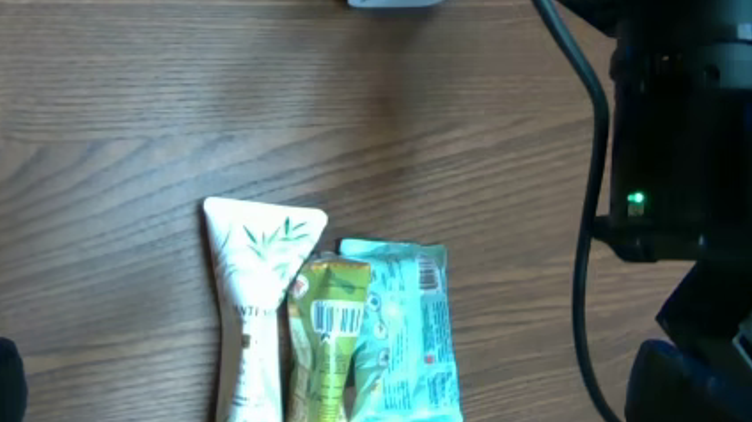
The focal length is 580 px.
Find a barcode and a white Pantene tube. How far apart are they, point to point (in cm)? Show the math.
Barcode: pixel (336, 316), depth ≈ 34.3 cm
White Pantene tube: pixel (265, 236), depth ≈ 36.5 cm
Offset across the image ≈ 6.3 cm
Depth offset = 36.5 - 34.3 = 2.2 cm
Straight-line distance = √(offset across the image² + depth offset²) = √(6.3² + 2.2²) = 6.7 cm
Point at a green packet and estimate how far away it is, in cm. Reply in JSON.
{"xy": [407, 373], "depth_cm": 37.2}
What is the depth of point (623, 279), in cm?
50.2
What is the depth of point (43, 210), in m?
0.347
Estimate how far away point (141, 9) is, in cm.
38.3
